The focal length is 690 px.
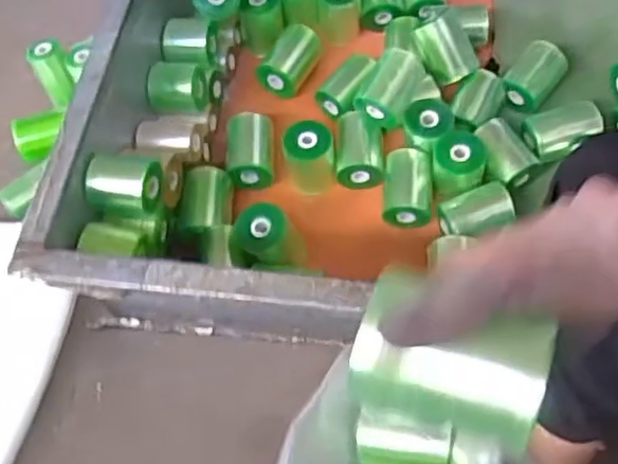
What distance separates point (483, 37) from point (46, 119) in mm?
643

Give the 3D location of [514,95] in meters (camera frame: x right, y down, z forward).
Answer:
(0.281, -0.186, 0.925)

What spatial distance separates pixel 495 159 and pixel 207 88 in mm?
394

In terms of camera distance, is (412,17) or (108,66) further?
(412,17)

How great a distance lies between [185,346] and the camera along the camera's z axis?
825mm

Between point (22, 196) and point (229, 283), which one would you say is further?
point (22, 196)

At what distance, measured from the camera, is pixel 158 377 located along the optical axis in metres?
0.79

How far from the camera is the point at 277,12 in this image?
3.250 feet

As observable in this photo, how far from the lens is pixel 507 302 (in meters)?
0.29

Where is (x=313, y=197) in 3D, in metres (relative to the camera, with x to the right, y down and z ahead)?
(0.007, -0.046, 0.928)

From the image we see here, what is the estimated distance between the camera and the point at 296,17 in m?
1.02

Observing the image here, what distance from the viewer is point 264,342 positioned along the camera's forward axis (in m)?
0.83

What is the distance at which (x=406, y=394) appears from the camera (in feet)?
1.02

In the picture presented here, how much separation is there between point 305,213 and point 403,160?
0.476 feet

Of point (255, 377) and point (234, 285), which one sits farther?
point (255, 377)

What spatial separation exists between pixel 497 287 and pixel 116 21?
0.67 m

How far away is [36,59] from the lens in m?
0.98

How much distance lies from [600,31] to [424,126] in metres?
0.34

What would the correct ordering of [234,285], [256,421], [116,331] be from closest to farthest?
[234,285]
[256,421]
[116,331]

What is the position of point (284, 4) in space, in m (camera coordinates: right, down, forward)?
(-0.035, -0.325, 0.989)

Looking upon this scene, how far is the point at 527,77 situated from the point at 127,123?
20.88 inches

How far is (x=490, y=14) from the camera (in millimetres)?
997

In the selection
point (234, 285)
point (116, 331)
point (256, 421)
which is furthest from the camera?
point (116, 331)
